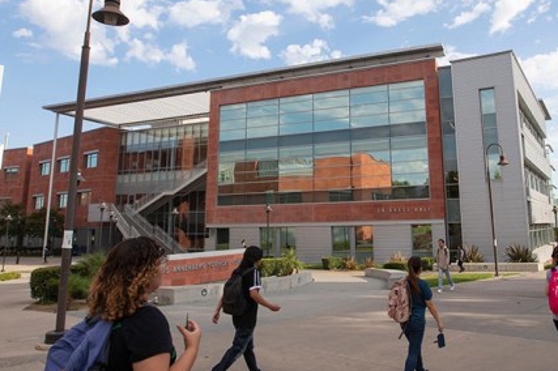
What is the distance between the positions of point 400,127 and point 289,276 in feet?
58.6

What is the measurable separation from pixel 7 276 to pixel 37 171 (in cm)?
3711

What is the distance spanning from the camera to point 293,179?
36.2m

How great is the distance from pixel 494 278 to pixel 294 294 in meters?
10.2

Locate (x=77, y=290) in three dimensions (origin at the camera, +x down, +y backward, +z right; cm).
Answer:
(340, -1527, -651)

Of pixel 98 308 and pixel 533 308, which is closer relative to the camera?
pixel 98 308

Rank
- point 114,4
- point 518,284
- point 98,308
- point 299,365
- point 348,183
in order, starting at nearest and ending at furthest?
point 98,308
point 299,365
point 114,4
point 518,284
point 348,183

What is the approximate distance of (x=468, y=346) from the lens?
25.4 feet

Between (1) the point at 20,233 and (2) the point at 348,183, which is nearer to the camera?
(2) the point at 348,183

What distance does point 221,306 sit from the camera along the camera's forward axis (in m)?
6.38

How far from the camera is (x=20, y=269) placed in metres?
36.3

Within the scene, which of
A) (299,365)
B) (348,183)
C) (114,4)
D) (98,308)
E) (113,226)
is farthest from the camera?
(113,226)

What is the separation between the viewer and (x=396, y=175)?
32.4 m

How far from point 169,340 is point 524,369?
19.9ft

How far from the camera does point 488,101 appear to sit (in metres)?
30.3

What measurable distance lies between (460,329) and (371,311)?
3.10 meters

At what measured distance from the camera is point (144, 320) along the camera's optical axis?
7.46 ft

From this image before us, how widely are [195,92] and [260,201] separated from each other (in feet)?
39.4

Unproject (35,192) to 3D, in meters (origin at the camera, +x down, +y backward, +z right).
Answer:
(0.77, -60.13, -31.18)

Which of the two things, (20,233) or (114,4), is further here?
(20,233)

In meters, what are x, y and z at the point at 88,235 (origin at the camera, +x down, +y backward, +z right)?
(5.42, -51.08, -20.83)

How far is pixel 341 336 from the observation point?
899 centimetres

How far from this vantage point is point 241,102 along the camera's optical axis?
39530 mm
